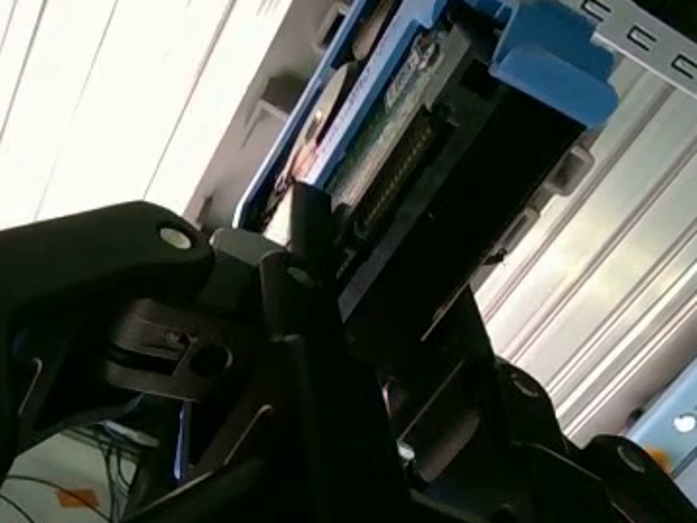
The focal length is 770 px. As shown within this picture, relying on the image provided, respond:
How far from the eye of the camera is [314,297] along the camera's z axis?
11.3 centimetres

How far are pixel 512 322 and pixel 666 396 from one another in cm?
12.3

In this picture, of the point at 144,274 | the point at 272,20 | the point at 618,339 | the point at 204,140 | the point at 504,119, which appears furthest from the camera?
the point at 618,339

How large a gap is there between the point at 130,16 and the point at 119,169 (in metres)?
0.10

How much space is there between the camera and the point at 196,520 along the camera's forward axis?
0.07 m

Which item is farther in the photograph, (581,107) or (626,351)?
(626,351)

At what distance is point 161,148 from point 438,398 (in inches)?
16.47

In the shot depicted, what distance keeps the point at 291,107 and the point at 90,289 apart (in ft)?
1.26

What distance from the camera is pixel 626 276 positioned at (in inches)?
21.73

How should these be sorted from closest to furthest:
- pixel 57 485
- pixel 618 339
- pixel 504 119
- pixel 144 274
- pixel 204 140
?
pixel 144 274 → pixel 504 119 → pixel 204 140 → pixel 618 339 → pixel 57 485

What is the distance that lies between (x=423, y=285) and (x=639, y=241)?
1.462 feet

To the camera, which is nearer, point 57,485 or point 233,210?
point 233,210

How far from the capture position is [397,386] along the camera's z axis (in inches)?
5.53

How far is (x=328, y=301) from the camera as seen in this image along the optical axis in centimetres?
11.4

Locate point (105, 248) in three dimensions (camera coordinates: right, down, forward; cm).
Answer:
(-3.2, -0.2, 10.1)

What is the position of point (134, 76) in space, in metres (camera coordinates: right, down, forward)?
(-0.137, -0.117, 0.491)

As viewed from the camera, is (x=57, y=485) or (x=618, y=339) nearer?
(x=618, y=339)

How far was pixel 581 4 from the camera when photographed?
303 millimetres

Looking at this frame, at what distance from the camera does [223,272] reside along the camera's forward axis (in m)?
0.12

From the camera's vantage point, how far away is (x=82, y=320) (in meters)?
0.10

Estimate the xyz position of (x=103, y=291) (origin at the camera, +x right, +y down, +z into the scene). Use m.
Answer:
(-0.031, 0.004, 0.096)

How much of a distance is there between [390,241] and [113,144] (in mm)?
422

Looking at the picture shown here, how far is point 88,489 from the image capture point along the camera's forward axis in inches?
62.64
